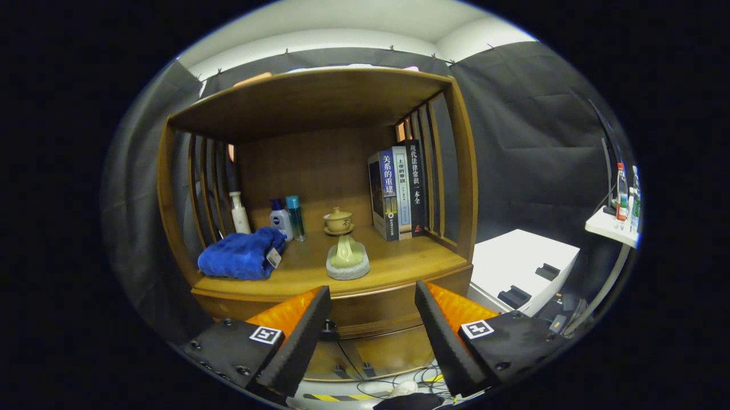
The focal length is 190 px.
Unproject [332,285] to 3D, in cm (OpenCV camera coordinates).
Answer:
(-6.2, 13.9, 28.8)

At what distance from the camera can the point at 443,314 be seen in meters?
0.087

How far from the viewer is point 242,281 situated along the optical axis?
28.2cm

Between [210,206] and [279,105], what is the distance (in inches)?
12.91

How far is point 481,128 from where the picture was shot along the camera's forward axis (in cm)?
98.0

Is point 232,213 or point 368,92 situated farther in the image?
point 232,213

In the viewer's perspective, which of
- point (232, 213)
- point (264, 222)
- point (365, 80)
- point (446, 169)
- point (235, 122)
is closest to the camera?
point (365, 80)

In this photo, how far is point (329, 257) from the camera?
337 millimetres

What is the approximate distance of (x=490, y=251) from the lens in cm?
56.0

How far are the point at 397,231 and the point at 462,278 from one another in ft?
0.702

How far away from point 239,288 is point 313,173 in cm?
45.9

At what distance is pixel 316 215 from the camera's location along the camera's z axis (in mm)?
617

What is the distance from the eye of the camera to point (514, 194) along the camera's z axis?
92.3 cm

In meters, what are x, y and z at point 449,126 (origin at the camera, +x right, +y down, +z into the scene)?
(0.502, -0.624, 0.975)

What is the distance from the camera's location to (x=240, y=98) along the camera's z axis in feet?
0.737

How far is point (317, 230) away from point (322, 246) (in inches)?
6.43

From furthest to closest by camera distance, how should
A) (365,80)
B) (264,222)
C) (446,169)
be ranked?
(446,169)
(264,222)
(365,80)

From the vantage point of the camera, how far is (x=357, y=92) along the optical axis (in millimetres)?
323

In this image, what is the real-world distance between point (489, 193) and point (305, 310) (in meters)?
1.272

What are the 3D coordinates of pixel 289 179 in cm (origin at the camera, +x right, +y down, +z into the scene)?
(-26.9, -13.0, 57.8)

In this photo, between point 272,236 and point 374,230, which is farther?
point 374,230

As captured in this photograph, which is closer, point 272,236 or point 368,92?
point 368,92

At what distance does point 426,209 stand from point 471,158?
0.710 feet
